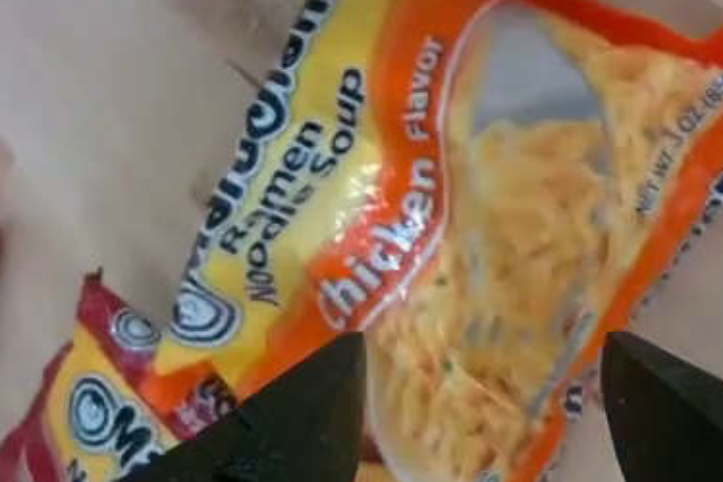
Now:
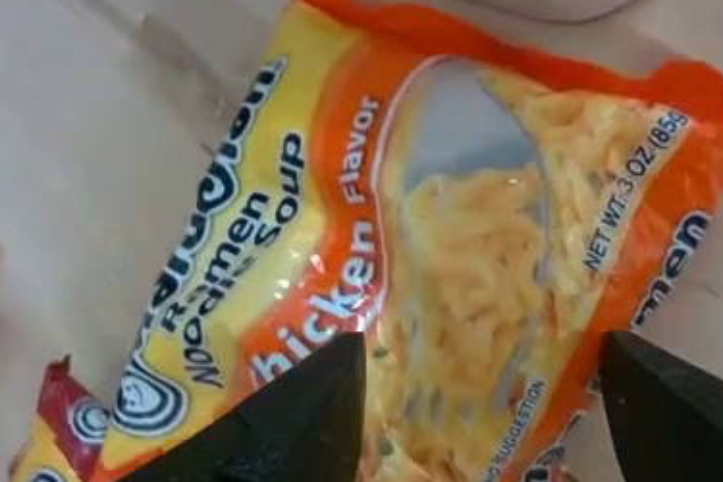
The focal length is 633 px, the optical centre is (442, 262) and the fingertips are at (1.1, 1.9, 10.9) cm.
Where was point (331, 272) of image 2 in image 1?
[392, 205]
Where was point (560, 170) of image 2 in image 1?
[620, 124]
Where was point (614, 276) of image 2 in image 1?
[659, 222]
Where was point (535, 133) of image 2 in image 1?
[598, 87]
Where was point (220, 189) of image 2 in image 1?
[271, 117]
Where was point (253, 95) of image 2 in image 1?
[303, 23]
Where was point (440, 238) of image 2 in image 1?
[505, 181]
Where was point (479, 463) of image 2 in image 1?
[533, 380]
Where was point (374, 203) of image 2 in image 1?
[438, 143]
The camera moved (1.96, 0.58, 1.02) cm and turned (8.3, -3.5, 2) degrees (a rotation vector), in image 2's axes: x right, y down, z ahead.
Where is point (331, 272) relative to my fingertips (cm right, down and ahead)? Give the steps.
Same point in image 1: (392, 205)
Lens distortion: small
With the camera's turn undone = (392, 205) rotated by (-8.3, 3.5, -2) degrees = (431, 298)
Disparity in x = 431 − 331 = 100 px
Pixels from centre = 431 − 442 = -11 px
Depth = (focal length × move right − pixels from centre × move ahead) / disparity = (633 × 1.96 − (-11) × 1.02) / 100 = (1240.68 − (-11.22)) / 100 = 1251.9 / 100 = 12.5 cm
Right of the camera = (x − centre x) × depth / focal length = (331 − 442) × 12.5 / 633 = -2.2 cm
Down from the camera = (y − centre y) × depth / focal length = (272 − 262) × 12.5 / 633 = 0.2 cm
Offset = (right, down, depth) − fingertips = (-2.2, 0.2, 12.5) − (1.1, 1.9, 10.9) = (-3.3, -1.7, 1.6) cm
Between the fingers? no
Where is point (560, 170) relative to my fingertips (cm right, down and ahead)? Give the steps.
Same point in image 1: (620, 124)
Lens distortion: small
With the camera's turn undone = (620, 124) rotated by (-8.3, 3.5, -2) degrees = (655, 209)
Disparity in x = 655 − 560 = 95 px
Pixels from centre = 655 − 442 = 213 px
Depth = (focal length × move right − pixels from centre × move ahead) / disparity = (633 × 1.96 − 213 × 1.02) / 95 = (1240.68 − 217.26) / 95 = 1023.42 / 95 = 10.8 cm
Right of the camera = (x − centre x) × depth / focal length = (560 − 442) × 10.8 / 633 = 2.0 cm
Down from the camera = (y − centre y) × depth / focal length = (170 − 262) × 10.8 / 633 = -1.6 cm
Offset = (right, down, depth) − fingertips = (2.0, -1.6, 10.8) − (1.1, 1.9, 10.9) = (0.9, -3.5, -0.1) cm
Between the fingers? no
